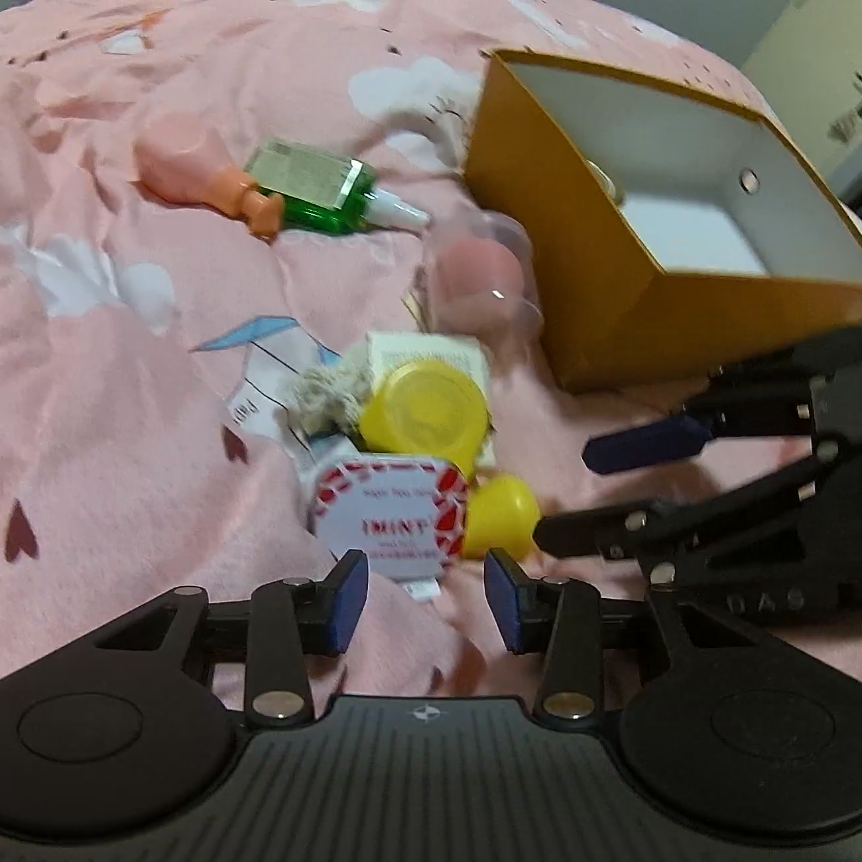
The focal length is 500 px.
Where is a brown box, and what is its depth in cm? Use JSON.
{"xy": [727, 255], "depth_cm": 38.1}
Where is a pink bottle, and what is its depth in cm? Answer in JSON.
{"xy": [185, 163], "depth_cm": 22.2}
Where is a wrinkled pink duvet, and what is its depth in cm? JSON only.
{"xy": [71, 474], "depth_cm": 10.6}
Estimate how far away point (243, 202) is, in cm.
24.0
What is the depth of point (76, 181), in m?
0.22
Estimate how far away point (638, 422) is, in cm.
28.6
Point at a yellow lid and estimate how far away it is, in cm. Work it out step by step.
Position in the image: (428, 408)
Endpoints: (373, 396), (488, 429)
Apparent size = sqrt((488 - 373)^2 + (429 - 396)^2) = 120 px
Actual size: about 5.3 cm
Distance from the camera = focal length * actual size / apparent size = 500 * 5.3 / 120 = 22.1 cm
